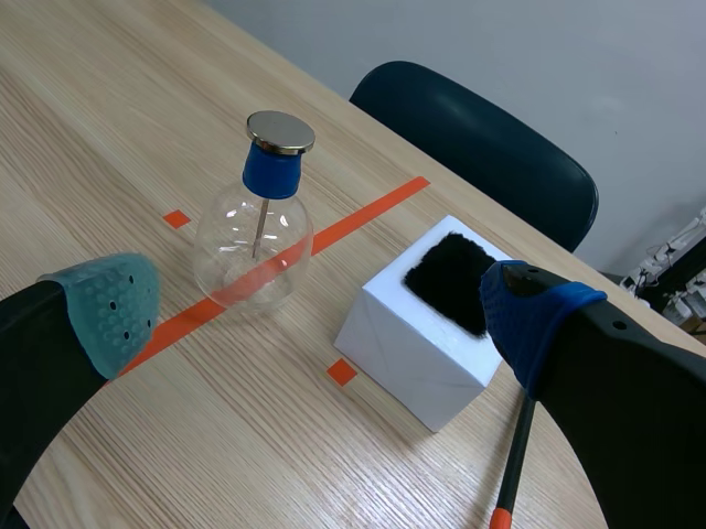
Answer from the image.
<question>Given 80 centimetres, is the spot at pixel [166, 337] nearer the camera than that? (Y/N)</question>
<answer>Y</answer>
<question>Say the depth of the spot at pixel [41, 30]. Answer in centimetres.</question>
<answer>56.4 centimetres</answer>
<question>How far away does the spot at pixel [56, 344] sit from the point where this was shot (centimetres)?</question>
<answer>8.2 centimetres</answer>
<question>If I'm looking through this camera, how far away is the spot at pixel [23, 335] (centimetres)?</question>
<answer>7.4 centimetres</answer>
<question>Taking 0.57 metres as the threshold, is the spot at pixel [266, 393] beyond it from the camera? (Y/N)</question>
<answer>N</answer>
